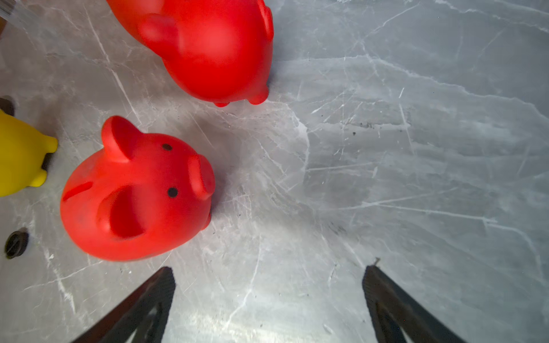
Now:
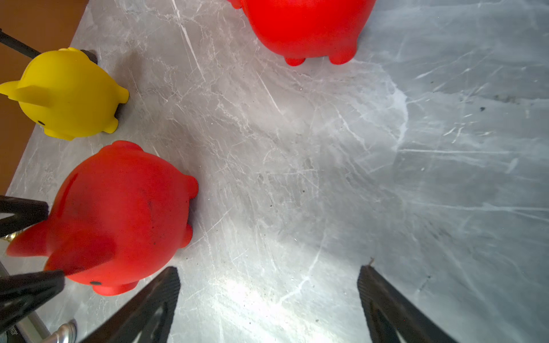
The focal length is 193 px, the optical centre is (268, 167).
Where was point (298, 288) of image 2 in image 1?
[244, 301]
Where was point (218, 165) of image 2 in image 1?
hidden
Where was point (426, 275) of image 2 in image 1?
[333, 264]
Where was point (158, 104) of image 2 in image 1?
[93, 150]
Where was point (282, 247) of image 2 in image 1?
[227, 268]
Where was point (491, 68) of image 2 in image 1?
[356, 104]
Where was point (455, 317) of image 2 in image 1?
[354, 291]
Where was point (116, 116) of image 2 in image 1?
[43, 167]
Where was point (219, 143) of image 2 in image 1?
hidden
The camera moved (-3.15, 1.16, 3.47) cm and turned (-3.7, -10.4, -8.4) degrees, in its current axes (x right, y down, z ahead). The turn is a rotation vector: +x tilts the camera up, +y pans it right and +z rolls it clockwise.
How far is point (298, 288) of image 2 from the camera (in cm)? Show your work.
Same point in image 1: (244, 301)
Lens distortion: small, but non-square pixels can throw off triangulation
Estimated depth ≈ 16.5 cm
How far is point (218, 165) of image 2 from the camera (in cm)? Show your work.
Same point in image 1: hidden, so can't triangulate
Estimated depth ≈ 22.6 cm
